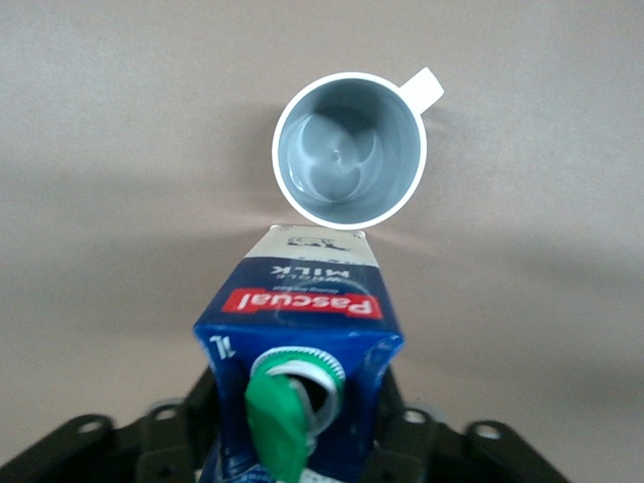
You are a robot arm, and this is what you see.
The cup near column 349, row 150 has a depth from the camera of 295mm.
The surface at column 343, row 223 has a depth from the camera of 211mm.
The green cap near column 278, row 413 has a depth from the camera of 111mm.
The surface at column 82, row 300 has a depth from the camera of 314mm.
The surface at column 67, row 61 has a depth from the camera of 277mm.
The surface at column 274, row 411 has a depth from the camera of 111mm.
